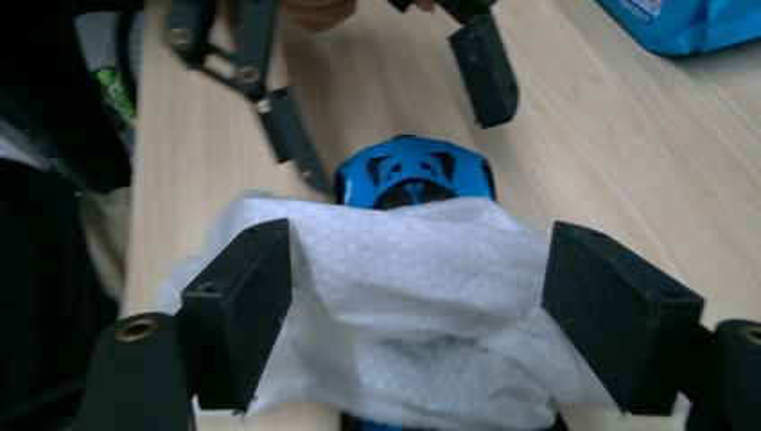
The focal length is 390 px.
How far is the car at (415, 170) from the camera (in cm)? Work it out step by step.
Physical size ≈ 6.4 cm
Edges: (337, 177), (489, 164)
Apparent size = √((489 - 337)² + (177 - 164)²) = 153 px
Depth = focal length · physical size / apparent size = 390 · 6.4 / 153 = 16.3 cm
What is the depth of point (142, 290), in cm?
16.7
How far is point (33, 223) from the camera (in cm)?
24.3
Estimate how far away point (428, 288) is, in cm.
9.5
